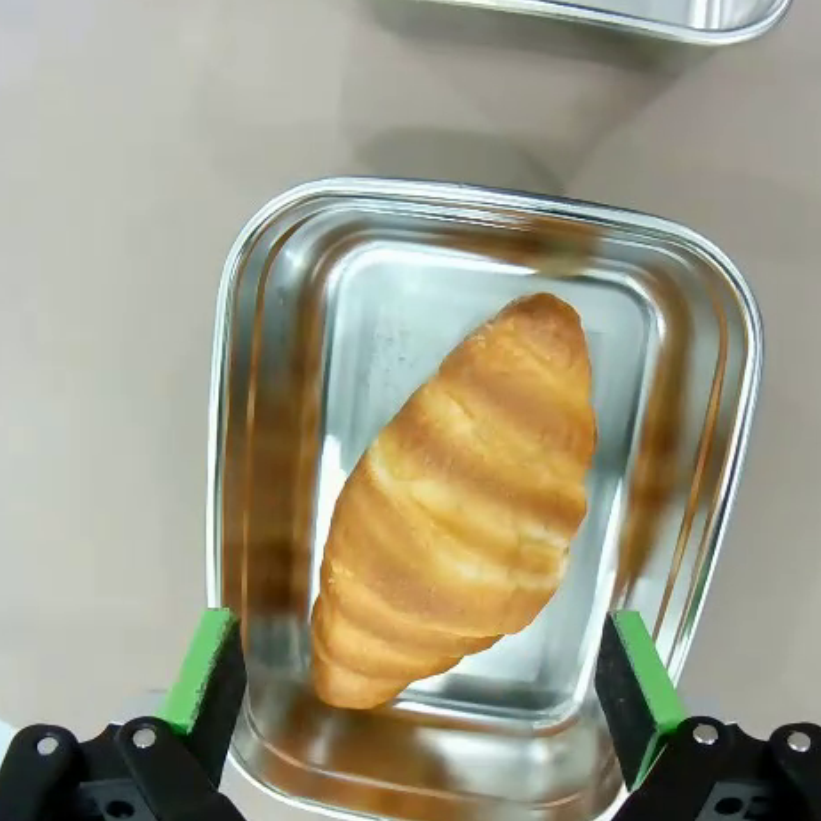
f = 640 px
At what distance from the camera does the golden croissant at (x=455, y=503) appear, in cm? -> 16.4 cm
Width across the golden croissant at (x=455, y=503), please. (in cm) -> 6.5 cm
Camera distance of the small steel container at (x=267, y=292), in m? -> 0.159 m
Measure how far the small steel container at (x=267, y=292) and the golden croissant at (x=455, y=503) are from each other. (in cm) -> 7.3 cm
